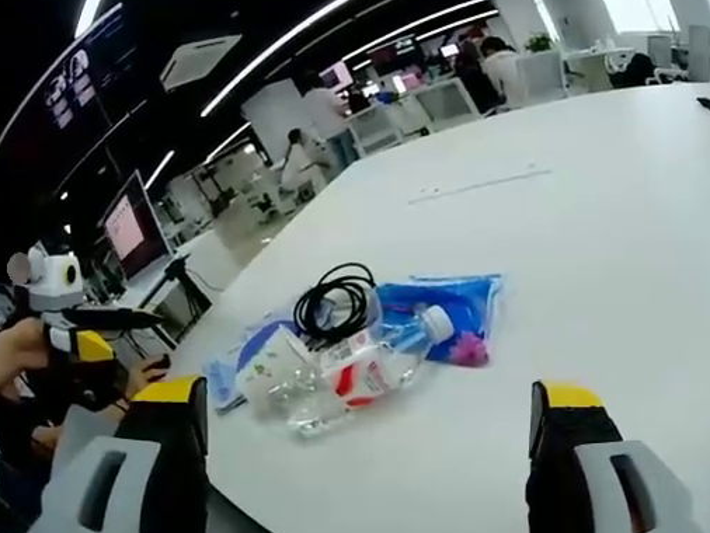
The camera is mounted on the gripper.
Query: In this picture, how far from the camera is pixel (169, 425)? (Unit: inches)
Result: Around 2.6 in.
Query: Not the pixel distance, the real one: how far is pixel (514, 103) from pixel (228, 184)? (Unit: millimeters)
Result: Around 4981 mm.
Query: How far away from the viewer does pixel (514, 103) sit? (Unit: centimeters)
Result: Around 167.1 cm.
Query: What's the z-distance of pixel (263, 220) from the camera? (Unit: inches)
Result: Around 198.6 in.
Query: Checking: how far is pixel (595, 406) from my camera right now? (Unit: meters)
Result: Around 0.062 m.
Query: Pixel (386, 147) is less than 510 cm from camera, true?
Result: Yep.
